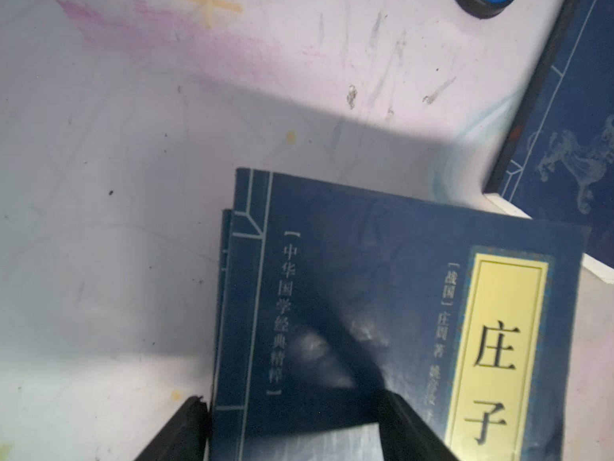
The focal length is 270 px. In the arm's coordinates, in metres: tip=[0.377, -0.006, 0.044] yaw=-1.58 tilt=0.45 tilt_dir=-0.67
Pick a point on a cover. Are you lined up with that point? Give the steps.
Cover: pixel (352, 260)
Spot straight below the gripper: (292, 397)
Offset right in the picture ≈ 0.019 m
Offset up in the picture ≈ 0.046 m
Picture right, in the arm's axes = (cos(yaw), sin(yaw)) = (cos(-1.58), sin(-1.58)) = (-0.009, -1.000)
Picture up, in the arm's axes = (-sin(yaw), cos(yaw)) = (1.000, -0.009)
Move = offset right × picture right + offset up × picture up = 0.019 × (-0.009, -1.000) + 0.046 × (1.000, -0.009) = (0.046, -0.019) m
New position = tip + move = (0.377, -0.006) + (0.046, -0.019) = (0.423, -0.025) m
Distance to move = √(0.046² + (-0.019)²) = 0.050 m
Lined up (within 0.02 m)? 0.050 ≥ 0.02, so no
